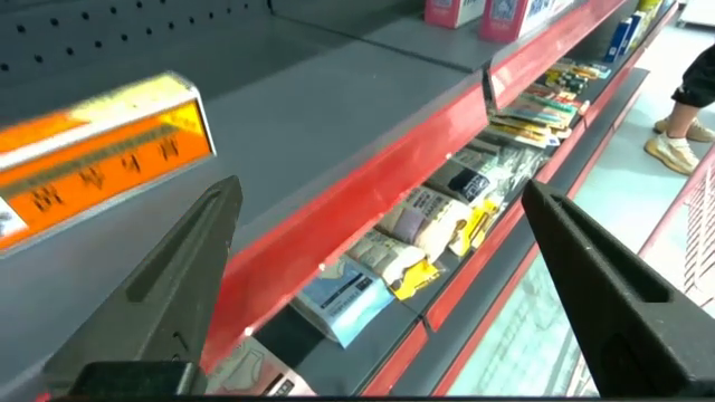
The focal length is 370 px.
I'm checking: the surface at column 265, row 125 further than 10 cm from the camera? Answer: Yes
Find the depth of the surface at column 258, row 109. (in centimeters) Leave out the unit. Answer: 29.4
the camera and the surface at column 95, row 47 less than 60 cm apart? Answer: Yes
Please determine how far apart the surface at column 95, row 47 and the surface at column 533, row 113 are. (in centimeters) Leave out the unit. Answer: 103.5
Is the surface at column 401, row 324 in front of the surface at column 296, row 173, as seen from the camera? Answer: No
